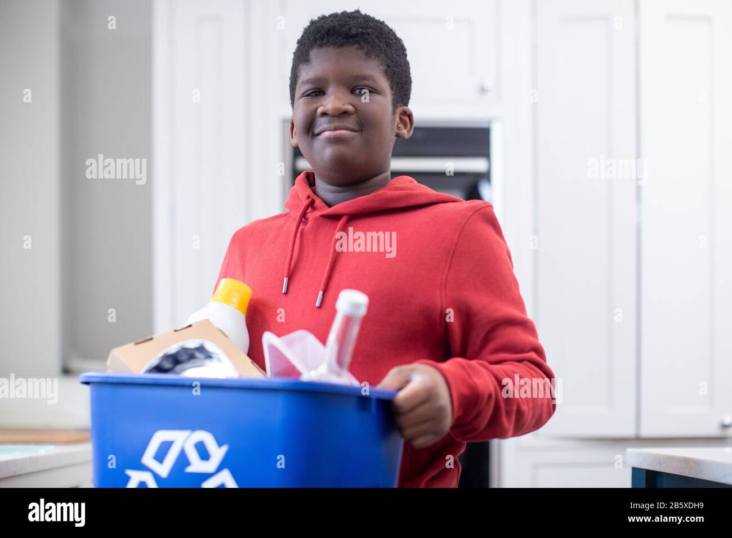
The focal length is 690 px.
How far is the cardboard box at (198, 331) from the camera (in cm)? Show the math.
Edges: (106, 366), (264, 372)
Actual size ~ 16.9 cm
Size in the image = sqrt((264 - 106)**2 + (372 - 366)**2) = 158 px
Distance = focal length * actual size / size in the image = 690 * 16.9 / 158 = 73.8 cm
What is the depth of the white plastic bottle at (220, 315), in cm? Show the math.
Edges: (185, 321), (248, 351)
Actual size ~ 8.4 cm
Size in the image = sqrt((248 - 185)**2 + (351 - 321)**2) = 70 px
Distance = focal length * actual size / size in the image = 690 * 8.4 / 70 = 82.8 cm
